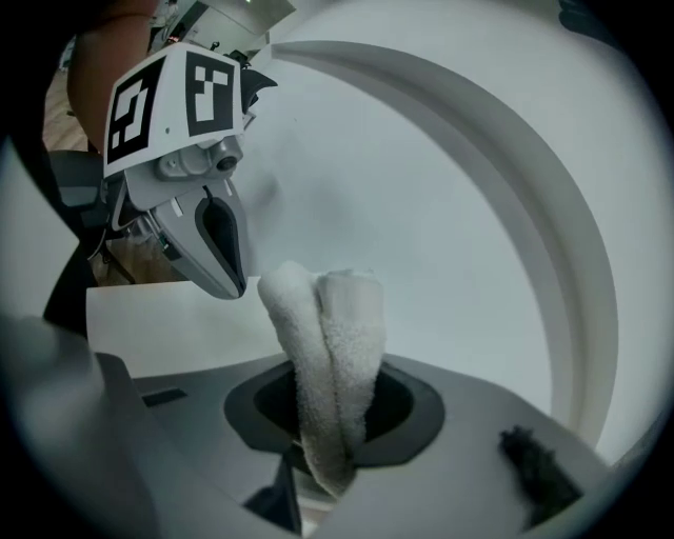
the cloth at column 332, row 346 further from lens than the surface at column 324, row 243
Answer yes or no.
No.

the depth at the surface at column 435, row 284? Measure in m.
0.389 metres.

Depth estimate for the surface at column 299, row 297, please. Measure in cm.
7.9 centimetres.

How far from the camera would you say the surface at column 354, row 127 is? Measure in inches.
20.2 inches.

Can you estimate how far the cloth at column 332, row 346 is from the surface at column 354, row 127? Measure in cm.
74.6 centimetres.

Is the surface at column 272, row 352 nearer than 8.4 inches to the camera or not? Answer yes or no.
No.

